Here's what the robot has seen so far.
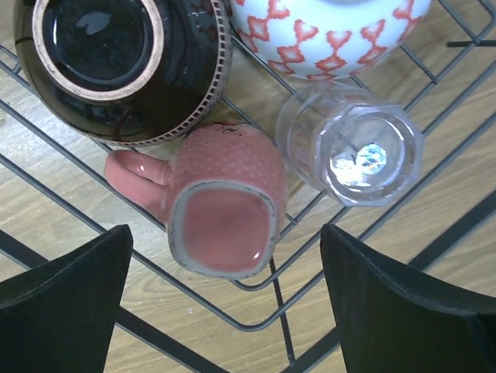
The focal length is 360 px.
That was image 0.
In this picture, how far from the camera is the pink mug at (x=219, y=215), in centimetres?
roughly 14.0 centimetres
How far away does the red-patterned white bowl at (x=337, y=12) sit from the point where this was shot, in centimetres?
roughly 15.6 centimetres
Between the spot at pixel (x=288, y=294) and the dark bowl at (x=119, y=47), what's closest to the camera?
the dark bowl at (x=119, y=47)
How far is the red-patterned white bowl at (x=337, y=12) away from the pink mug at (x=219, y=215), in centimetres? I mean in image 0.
roughly 10.1 centimetres
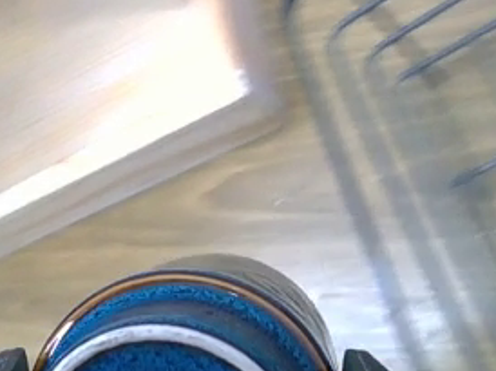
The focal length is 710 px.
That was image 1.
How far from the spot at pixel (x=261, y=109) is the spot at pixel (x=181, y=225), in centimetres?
roughly 9.2 centimetres
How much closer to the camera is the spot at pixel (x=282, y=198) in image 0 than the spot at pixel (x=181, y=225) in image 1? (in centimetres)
28.2 centimetres
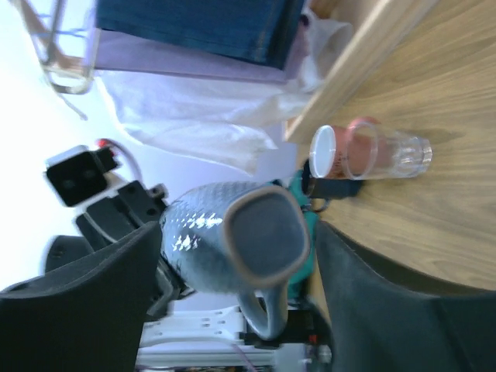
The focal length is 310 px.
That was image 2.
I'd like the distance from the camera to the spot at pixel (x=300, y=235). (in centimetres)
roughly 13.7 centimetres
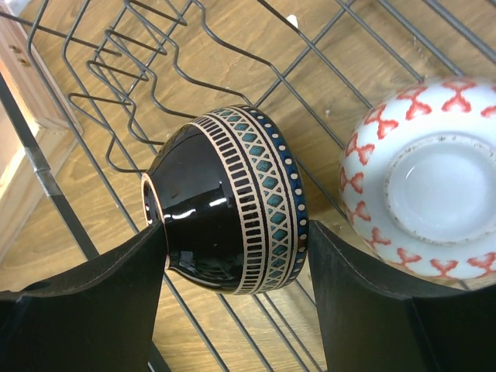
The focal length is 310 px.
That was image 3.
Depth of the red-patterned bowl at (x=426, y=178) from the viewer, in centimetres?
roughly 13.5 centimetres
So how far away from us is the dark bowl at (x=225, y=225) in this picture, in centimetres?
roughly 13.6 centimetres
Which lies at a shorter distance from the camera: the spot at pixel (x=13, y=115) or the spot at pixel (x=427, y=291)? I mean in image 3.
the spot at pixel (x=427, y=291)
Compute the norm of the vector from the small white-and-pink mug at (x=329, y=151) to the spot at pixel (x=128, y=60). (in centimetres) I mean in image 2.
roughly 32.4 centimetres
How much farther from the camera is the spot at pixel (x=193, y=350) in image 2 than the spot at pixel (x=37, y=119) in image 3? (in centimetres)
49.1 centimetres
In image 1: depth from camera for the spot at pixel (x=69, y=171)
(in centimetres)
roughly 42.2 centimetres
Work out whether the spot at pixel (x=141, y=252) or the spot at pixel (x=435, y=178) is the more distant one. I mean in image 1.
the spot at pixel (x=141, y=252)
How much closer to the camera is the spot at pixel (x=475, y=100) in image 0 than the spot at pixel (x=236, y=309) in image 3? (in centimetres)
4.8 centimetres
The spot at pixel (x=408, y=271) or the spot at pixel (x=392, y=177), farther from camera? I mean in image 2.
the spot at pixel (x=392, y=177)
